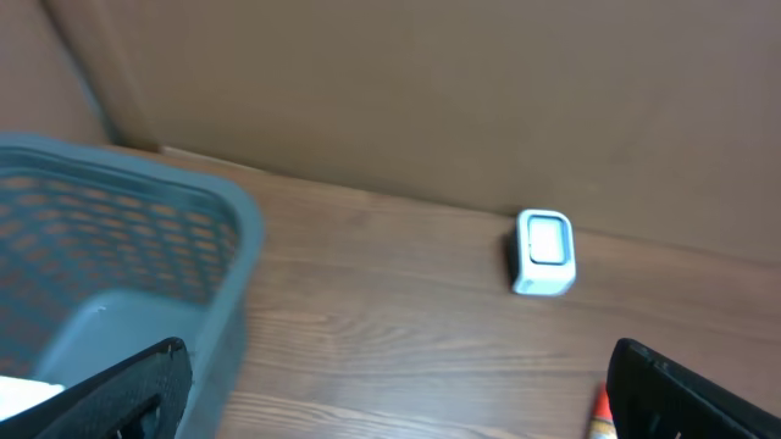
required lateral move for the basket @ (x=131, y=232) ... left
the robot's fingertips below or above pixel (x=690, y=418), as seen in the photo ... above
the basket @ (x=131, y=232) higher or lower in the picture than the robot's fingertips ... higher
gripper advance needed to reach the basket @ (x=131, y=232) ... 30.4 centimeters
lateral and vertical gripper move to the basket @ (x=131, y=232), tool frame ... left: 28.1 centimeters, down: 12.6 centimeters
